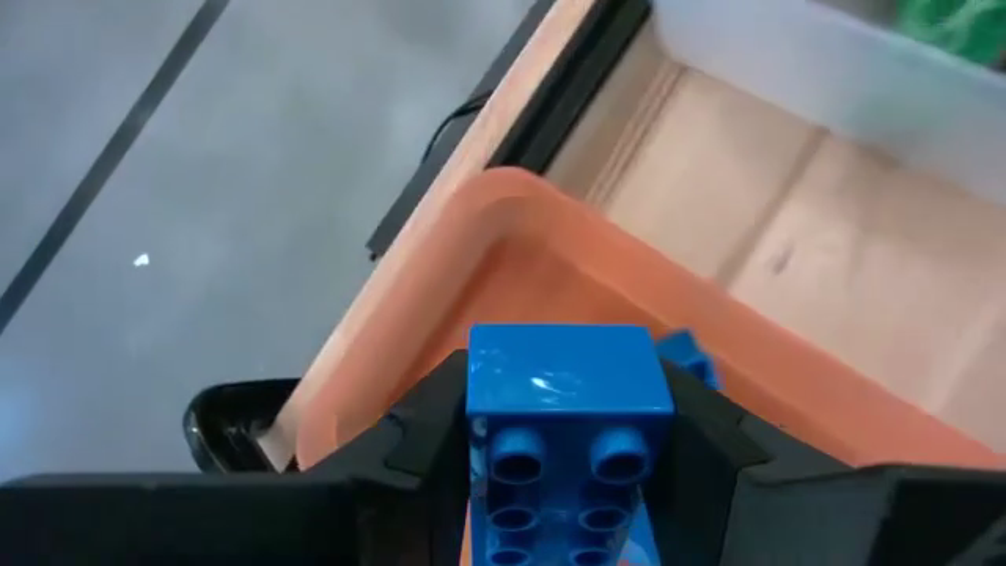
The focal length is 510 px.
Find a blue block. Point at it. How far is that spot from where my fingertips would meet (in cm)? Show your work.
Where the fingertips would meet: pixel (554, 377), depth ≈ 11.0 cm
Blue block: pixel (571, 407), depth ≈ 7.8 cm
Forward = object depth − fingertip depth = 7.8 − 11.0 = -3.2 cm
Right of the fingertips ≈ 0.0 cm
Down from the fingertips ≈ -0.1 cm
Distance = √(forward² + right² + down²) = √((-3.2)² + 0.0² + (-0.1)²) = 3.2 cm
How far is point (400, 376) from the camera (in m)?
0.224
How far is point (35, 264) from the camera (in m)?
1.419
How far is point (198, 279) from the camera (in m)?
1.287
